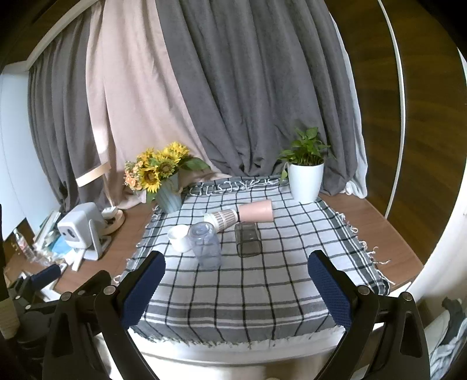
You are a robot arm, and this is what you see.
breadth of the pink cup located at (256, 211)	64 millimetres.
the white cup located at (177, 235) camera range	526 millimetres.
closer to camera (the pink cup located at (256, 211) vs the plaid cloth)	The plaid cloth.
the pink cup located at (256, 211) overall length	107 millimetres.
